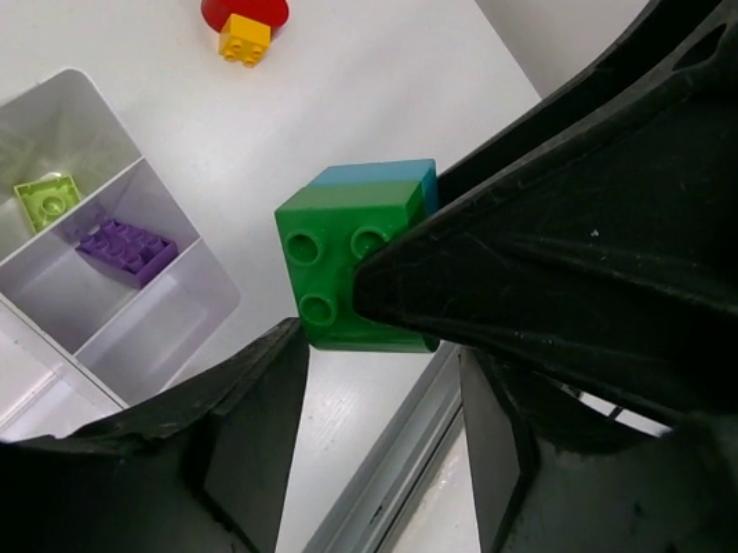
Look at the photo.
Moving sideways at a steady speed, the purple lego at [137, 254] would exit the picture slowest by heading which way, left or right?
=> right
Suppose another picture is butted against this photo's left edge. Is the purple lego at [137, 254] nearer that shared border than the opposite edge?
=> yes
